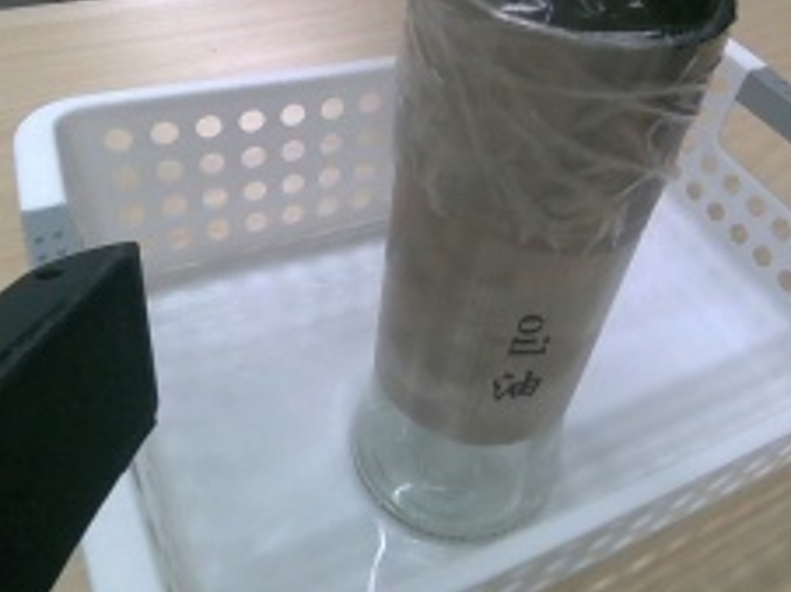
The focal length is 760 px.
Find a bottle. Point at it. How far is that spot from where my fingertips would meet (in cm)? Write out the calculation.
Where the fingertips would meet: at (492, 271), depth ≈ 11.4 cm
Bottle: at (568, 12), depth ≈ 11.6 cm
Ahead = object depth − fingertip depth = 11.6 − 11.4 = 0.2 cm
Right of the fingertips ≈ 1.2 cm
Down from the fingertips ≈ -3.9 cm
Total distance = √(ahead² + right² + down²) = √(0.2² + 1.2² + (-3.9)²) = 4.1 cm
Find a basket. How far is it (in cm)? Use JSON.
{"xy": [229, 169], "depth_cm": 26.0}
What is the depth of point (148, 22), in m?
0.402
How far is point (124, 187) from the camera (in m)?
0.246
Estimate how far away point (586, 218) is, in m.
0.138
